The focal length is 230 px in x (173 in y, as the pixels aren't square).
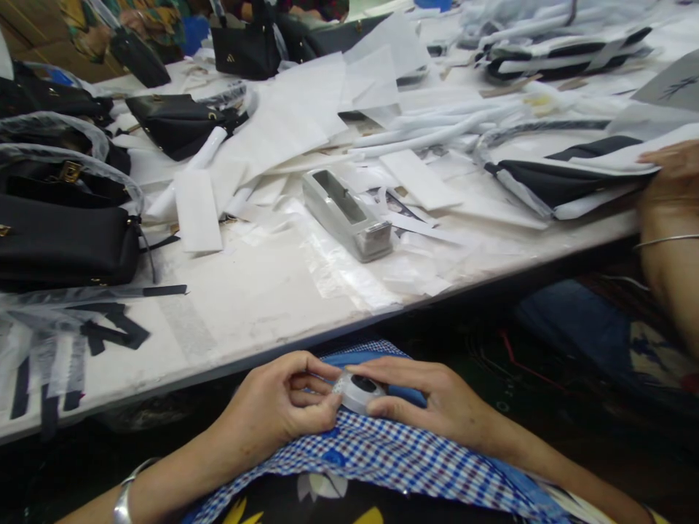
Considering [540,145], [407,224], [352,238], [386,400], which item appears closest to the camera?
[386,400]

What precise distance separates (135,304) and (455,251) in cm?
57.5

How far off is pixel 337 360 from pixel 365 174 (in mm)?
468

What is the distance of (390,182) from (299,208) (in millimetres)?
193

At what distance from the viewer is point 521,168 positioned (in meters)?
0.437

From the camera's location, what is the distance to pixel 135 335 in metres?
0.321

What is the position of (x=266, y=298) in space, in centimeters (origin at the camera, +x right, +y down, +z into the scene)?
(-14.0, 8.1, 36.3)

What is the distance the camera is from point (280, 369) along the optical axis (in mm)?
203

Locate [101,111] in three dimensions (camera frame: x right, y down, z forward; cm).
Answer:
(-80.6, -65.2, 62.1)

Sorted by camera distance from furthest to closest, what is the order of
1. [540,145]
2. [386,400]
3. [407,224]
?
[540,145], [407,224], [386,400]

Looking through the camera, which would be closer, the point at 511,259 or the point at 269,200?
the point at 511,259

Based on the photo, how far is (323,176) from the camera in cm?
39.3

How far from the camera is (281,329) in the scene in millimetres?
335

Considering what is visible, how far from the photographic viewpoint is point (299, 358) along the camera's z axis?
21.9 centimetres

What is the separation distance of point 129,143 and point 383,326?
3.785 feet

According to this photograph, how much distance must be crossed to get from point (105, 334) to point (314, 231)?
420mm

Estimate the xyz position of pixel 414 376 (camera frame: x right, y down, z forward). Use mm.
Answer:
(59, 141, 222)

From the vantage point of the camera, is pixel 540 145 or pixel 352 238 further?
pixel 540 145

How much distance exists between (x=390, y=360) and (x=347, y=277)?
0.557 ft

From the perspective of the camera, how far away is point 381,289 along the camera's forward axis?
0.359 metres

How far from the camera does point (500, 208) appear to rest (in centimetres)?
45.4

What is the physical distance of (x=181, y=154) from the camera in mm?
470
